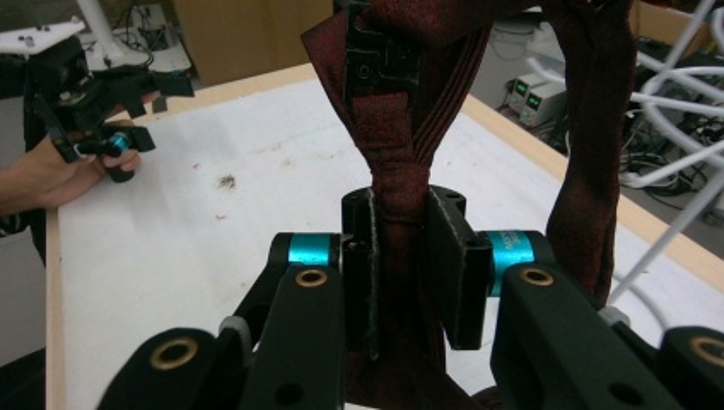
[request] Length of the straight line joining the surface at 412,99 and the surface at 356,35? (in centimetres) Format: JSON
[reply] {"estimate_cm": 2.1}
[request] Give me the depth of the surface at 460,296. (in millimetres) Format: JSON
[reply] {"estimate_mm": 78}
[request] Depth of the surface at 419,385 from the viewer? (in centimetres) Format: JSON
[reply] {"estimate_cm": 9.0}
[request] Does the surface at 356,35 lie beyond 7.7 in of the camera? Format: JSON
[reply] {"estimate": false}
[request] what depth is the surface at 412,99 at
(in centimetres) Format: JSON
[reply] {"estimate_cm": 9.4}
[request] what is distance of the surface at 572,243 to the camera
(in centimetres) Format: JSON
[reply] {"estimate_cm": 9.5}
